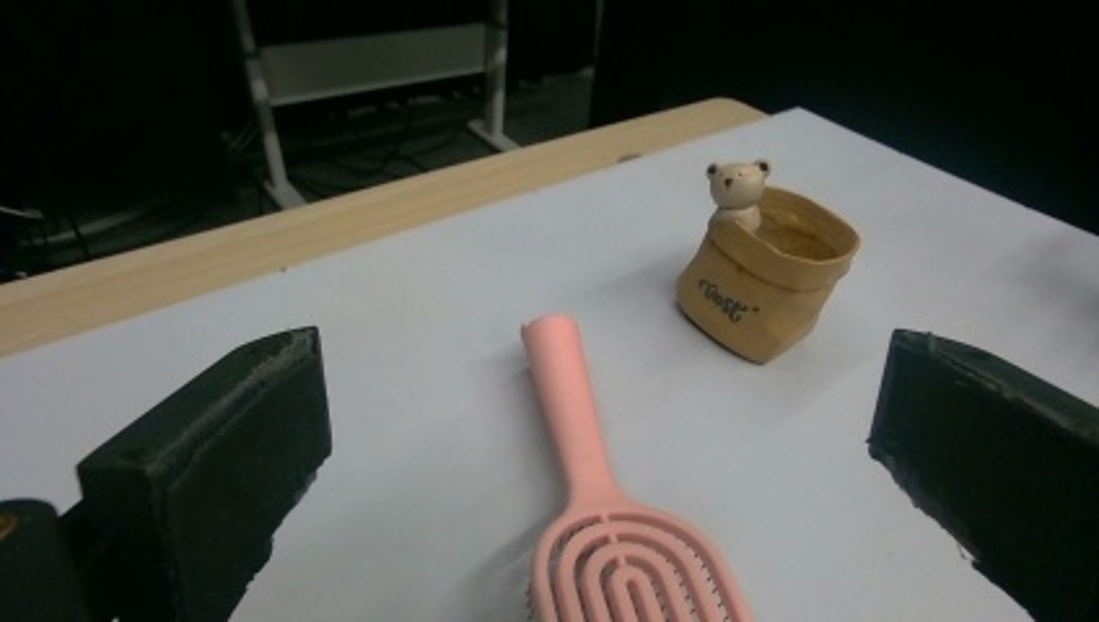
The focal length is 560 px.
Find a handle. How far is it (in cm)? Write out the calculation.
Pixel: (550, 333)
Edge pixels: (547, 417), (595, 404)
Apparent size = sqrt((595 - 547)^2 + (417 - 404)^2) = 50 px
True size ≈ 2.3 cm
Distance from the camera = focal length * true size / apparent size = 560 * 2.3 / 50 = 25.8 cm
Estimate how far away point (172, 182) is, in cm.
134.9
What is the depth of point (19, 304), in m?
0.335
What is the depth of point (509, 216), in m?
0.426
